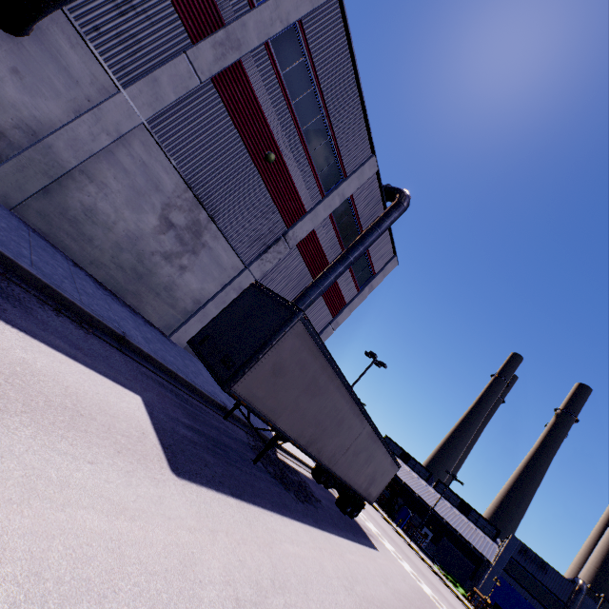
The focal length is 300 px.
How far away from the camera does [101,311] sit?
8320 mm

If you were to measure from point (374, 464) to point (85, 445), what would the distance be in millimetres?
14856

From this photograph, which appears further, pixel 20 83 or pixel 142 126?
pixel 142 126

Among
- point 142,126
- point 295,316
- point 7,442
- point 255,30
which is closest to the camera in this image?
point 7,442

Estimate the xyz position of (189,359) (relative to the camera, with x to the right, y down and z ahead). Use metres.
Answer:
(-5.22, 2.49, 13.87)

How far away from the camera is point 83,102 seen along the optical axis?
928 cm

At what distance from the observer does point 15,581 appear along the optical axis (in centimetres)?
214

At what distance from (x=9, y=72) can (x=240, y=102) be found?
6.87 m

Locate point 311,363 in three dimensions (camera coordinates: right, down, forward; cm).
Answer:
(22, 177, 923)

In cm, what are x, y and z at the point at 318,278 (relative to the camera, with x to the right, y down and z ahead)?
(77, -145, 1691)

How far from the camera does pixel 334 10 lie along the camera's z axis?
13.0m

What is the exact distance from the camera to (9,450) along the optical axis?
293cm

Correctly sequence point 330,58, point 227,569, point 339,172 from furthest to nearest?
point 339,172 > point 330,58 > point 227,569

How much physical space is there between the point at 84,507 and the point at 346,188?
17.2 meters

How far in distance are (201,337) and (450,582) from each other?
4896cm

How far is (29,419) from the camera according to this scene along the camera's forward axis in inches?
137

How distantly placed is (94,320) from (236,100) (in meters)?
9.84

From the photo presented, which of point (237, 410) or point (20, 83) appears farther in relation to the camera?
point (237, 410)

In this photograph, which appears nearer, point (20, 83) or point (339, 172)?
point (20, 83)

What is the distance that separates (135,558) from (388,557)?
60.3 feet

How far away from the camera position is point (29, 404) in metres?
3.66

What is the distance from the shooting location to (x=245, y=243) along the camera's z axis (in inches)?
582

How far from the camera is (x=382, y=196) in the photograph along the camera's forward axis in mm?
19609
